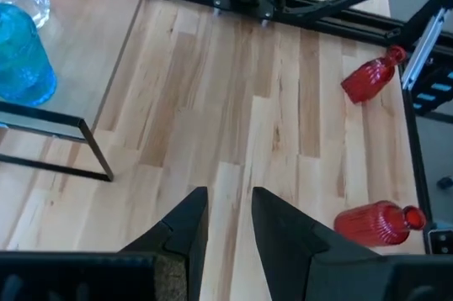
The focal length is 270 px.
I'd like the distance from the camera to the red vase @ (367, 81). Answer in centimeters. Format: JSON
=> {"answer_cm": 49.6}
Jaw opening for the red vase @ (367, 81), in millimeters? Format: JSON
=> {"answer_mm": 52}
